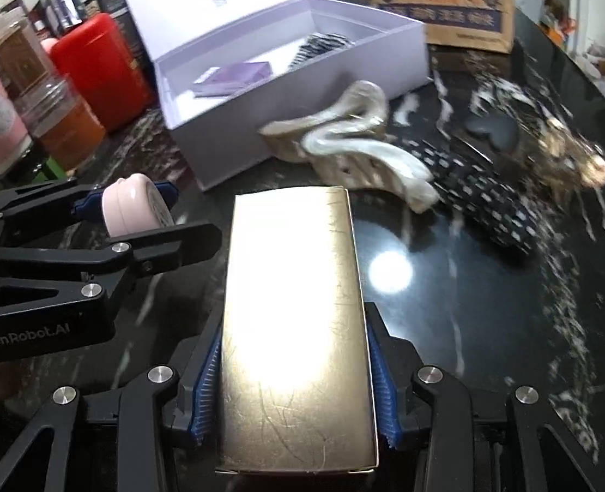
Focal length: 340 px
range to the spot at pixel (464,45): 282 mm
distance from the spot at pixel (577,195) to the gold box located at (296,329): 192 mm
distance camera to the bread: Not found
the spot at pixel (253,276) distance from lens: 109 mm
